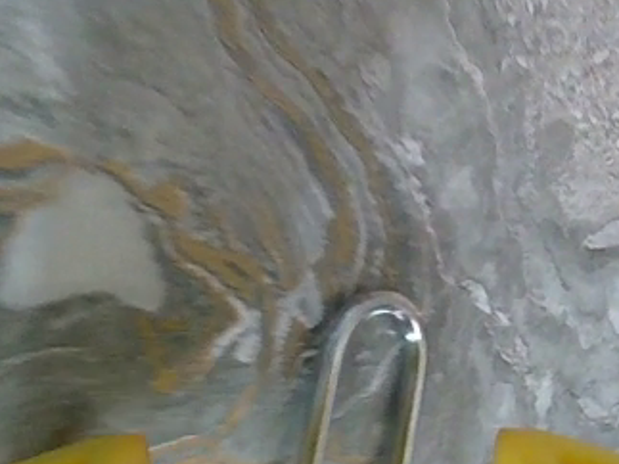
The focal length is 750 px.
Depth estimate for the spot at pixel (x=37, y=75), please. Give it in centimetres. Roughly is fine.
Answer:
9
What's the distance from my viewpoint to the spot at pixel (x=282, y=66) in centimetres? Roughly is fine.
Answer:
11
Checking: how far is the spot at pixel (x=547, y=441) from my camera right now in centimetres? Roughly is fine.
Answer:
9
